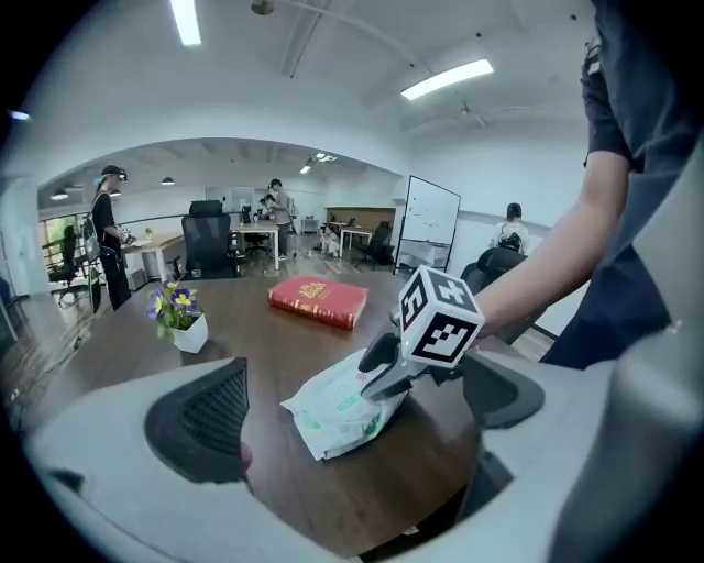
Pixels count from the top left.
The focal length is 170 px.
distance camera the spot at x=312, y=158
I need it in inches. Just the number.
179.2
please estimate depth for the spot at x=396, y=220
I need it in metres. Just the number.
3.796
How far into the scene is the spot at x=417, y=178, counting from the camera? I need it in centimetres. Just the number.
207.5
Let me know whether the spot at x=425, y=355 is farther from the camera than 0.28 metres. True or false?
False
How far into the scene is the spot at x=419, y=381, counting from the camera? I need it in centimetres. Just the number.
29.3
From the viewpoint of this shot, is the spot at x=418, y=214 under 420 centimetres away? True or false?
True
